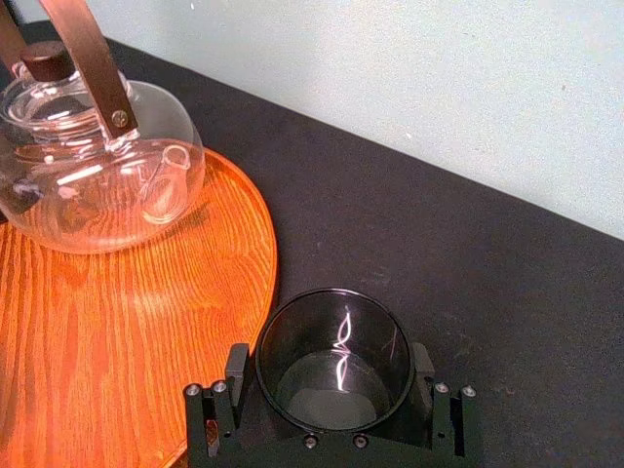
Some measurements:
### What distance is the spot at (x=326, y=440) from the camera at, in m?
0.123 meters

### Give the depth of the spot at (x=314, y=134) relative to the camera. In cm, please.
38.2 centimeters

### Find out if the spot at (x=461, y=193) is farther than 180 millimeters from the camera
Yes

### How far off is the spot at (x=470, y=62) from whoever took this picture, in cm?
27.7 centimeters

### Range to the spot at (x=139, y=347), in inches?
8.8 inches

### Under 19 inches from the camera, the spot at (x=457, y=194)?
Yes

